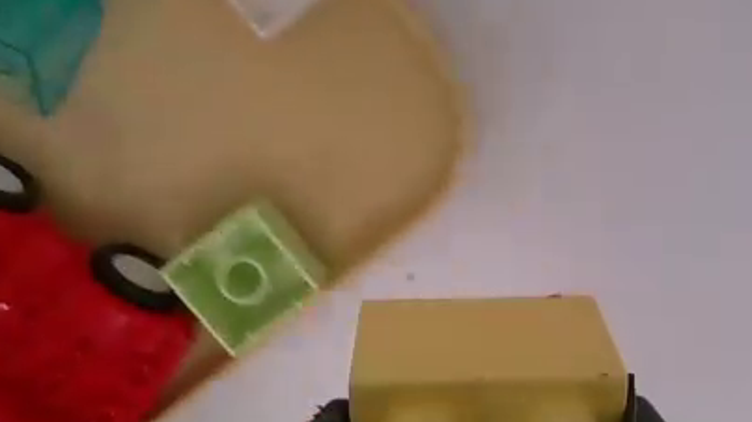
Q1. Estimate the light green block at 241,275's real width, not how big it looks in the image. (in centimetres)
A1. 3.5 cm

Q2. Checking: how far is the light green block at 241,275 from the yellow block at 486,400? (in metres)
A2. 0.136 m

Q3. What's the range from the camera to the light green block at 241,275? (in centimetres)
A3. 20.4 cm

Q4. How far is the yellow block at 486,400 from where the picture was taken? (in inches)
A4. 3.3 in

